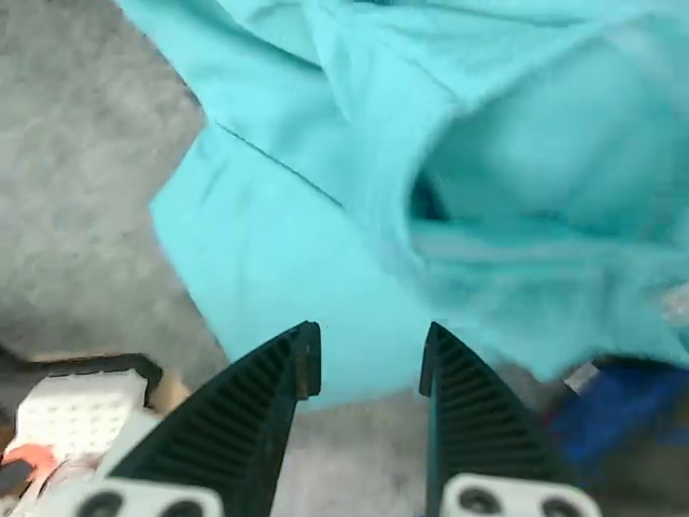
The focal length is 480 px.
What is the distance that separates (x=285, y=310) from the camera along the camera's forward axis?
208 mm

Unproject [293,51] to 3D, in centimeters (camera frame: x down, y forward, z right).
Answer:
(-6.8, 16.0, -2.0)

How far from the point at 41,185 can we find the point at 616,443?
23.7cm

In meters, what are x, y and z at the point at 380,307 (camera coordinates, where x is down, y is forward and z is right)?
(0.020, 0.204, 0.011)

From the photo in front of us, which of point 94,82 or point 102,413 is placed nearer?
point 94,82

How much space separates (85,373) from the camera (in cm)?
23.0

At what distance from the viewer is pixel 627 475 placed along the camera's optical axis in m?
0.17

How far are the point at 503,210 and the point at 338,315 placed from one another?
8.0 cm

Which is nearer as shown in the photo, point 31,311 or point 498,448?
point 498,448

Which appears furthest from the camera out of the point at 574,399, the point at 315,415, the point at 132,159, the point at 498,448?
the point at 315,415

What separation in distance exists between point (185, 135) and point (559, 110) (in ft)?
0.42

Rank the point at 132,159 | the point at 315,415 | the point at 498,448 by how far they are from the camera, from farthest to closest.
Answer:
the point at 315,415 > the point at 132,159 > the point at 498,448

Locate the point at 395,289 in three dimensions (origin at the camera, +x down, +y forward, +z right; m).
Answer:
(0.012, 0.199, 0.017)

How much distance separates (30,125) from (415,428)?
206 millimetres

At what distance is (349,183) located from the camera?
0.18 meters

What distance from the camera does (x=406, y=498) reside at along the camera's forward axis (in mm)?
262

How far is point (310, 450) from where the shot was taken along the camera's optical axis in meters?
0.25

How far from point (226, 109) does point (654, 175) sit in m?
0.15

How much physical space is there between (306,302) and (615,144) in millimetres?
129

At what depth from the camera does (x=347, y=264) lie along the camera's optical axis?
0.20m

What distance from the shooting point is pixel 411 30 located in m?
0.15

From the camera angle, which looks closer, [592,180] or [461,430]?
[461,430]

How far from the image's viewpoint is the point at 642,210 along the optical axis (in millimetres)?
170
